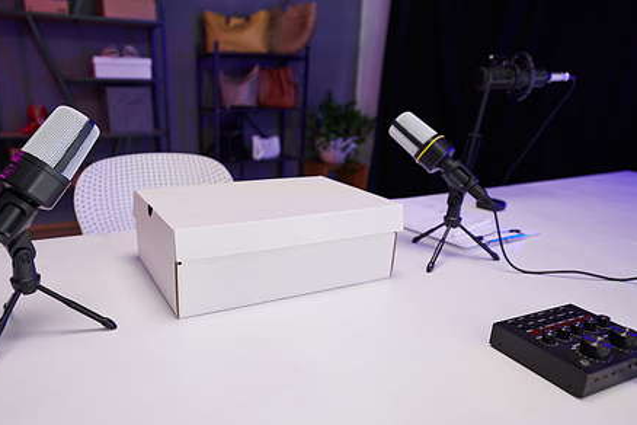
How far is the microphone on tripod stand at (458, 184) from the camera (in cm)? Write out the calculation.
Opposite edges: (396, 116), (432, 269)
Actual size: about 30.8 cm
Size in the image = sqrt((432 - 396)^2 + (269 - 116)^2) = 157 px
Focal length: about 430 px
Distance from the camera = focal length * actual size / size in the image = 430 * 30.8 / 157 = 84.4 cm
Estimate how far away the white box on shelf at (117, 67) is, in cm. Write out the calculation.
Opposite edges: (93, 66), (151, 68)
Actual size: about 36.2 cm
Size in the image = sqrt((151 - 93)^2 + (68 - 66)^2) = 58 px
Distance from the camera = focal length * actual size / size in the image = 430 * 36.2 / 58 = 268.4 cm
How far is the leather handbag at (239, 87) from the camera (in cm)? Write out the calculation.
Opposite edges: (255, 65), (255, 106)
Actual size: about 29.5 cm
Size in the image = 106 - 65 = 41 px
Distance from the camera = focal length * actual size / size in the image = 430 * 29.5 / 41 = 309.4 cm
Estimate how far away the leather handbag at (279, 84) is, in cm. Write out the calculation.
Opposite edges: (277, 67), (277, 107)
Actual size: about 29.4 cm
Size in the image = 107 - 67 = 40 px
Distance from the camera = focal length * actual size / size in the image = 430 * 29.4 / 40 = 316.1 cm
